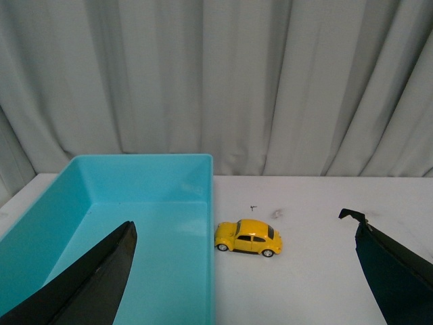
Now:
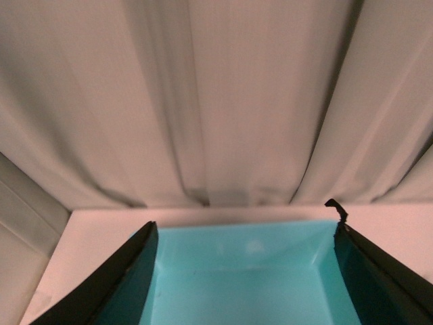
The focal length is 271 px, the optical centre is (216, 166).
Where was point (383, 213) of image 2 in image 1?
[264, 180]
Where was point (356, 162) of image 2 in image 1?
[233, 132]
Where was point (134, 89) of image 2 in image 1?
[90, 63]
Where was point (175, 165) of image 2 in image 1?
[115, 127]
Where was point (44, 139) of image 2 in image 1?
[32, 99]
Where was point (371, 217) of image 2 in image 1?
[255, 182]
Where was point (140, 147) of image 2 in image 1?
[92, 107]
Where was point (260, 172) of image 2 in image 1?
[172, 137]
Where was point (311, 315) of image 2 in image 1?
[194, 224]
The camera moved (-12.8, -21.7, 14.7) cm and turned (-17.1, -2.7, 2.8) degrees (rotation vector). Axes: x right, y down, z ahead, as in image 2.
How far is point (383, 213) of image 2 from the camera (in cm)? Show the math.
In image 1: (264, 180)
Lens distortion: small
Corrected for the turn = (264, 180) rotated by (17.1, 2.7, -2.8) degrees = (278, 95)
Parallax in y = 95 - 213 = -118 px
Pixels from centre = 95 - 166 = -71 px
Depth = (focal length × move down - pixels from centre × move ahead) / parallax = (271 × (-21.7) - (-71) × 14.7) / (-118) = (-5880.7 - (-1043.7)) / (-118) = -4837 / (-118) = 41.0 cm
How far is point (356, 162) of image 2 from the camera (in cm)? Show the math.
In image 1: (233, 132)
Lens distortion: small
Corrected for the turn = (233, 132) rotated by (17.1, 2.7, -2.8) degrees = (244, 42)
Parallax in y = 42 - 162 = -120 px
Pixels from centre = 42 - 166 = -124 px
Depth = (focal length × move down - pixels from centre × move ahead) / parallax = (271 × (-21.7) - (-124) × 14.7) / (-120) = (-5880.7 - (-1822.8)) / (-120) = -4057.9 / (-120) = 33.8 cm
